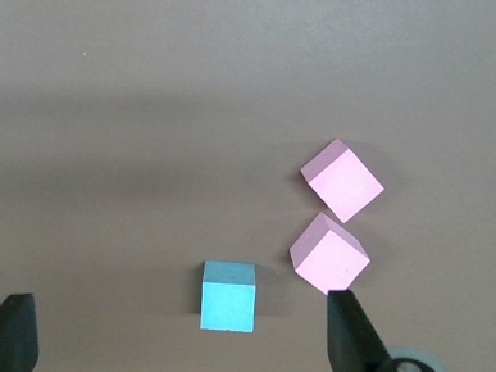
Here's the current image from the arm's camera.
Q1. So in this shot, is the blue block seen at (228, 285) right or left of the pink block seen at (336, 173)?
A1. left

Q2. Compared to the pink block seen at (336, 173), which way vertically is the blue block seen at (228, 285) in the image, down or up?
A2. down

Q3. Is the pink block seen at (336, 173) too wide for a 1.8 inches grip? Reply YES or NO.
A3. YES

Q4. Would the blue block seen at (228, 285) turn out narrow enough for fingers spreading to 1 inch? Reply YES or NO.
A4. NO

